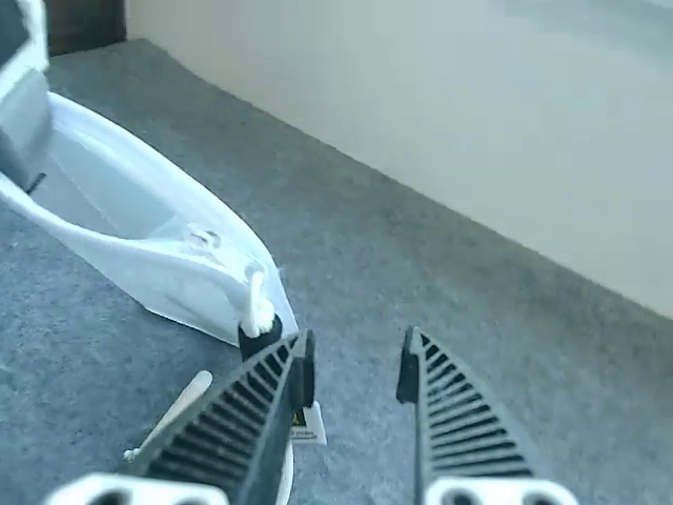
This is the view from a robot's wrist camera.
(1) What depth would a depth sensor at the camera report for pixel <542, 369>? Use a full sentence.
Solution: The distance between the lens and pixel <542, 369> is 38.0 centimetres.
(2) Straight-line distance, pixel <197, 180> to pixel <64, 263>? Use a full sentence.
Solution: The distance from pixel <197, 180> to pixel <64, 263> is 15.3 centimetres.
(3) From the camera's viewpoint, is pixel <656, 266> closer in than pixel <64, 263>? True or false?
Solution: false
